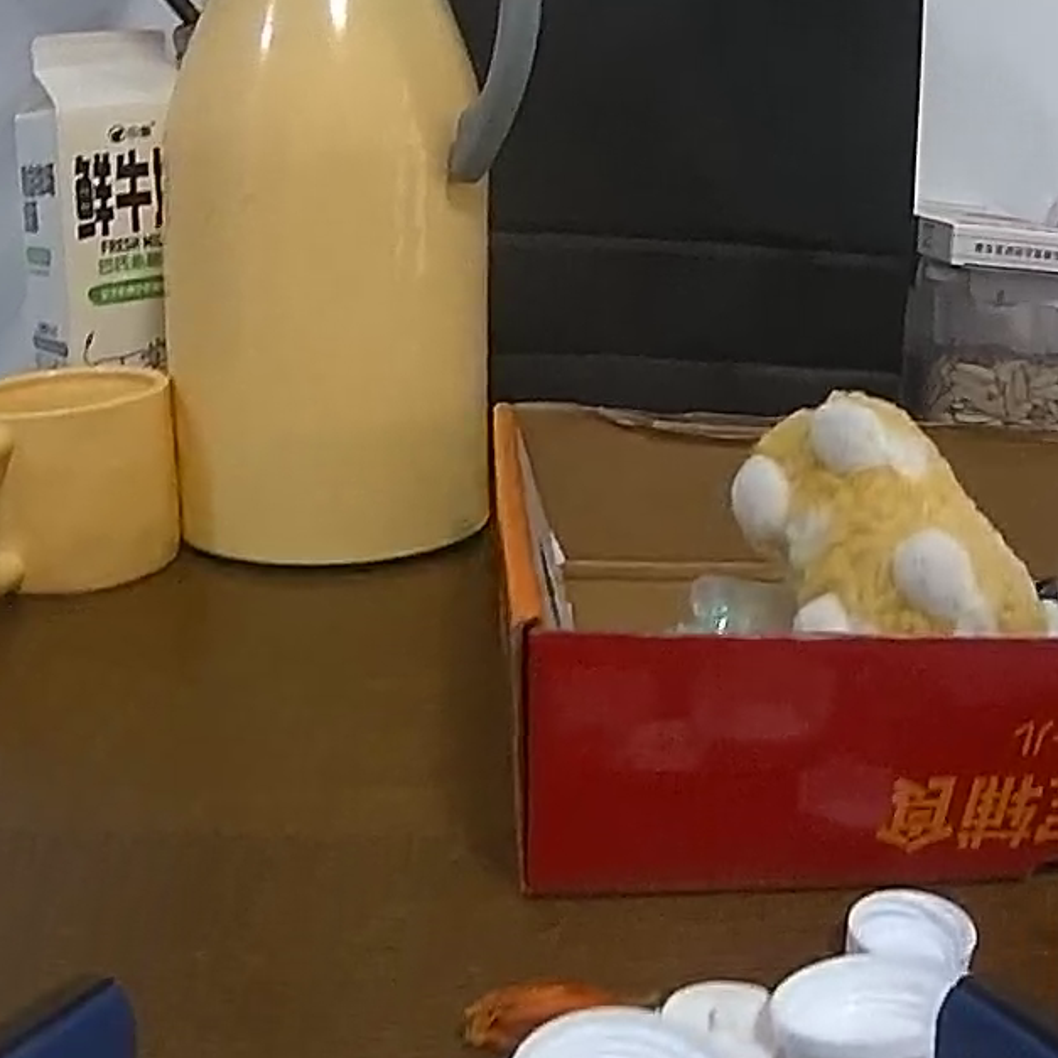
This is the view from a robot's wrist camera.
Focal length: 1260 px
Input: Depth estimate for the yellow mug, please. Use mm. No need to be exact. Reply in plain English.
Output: 469 millimetres, roughly.
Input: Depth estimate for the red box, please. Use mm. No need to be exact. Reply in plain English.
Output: 287 millimetres, roughly.
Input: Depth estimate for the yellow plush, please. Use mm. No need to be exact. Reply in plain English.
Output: 308 millimetres, roughly.
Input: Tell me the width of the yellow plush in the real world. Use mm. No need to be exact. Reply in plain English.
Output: Just about 51 millimetres.
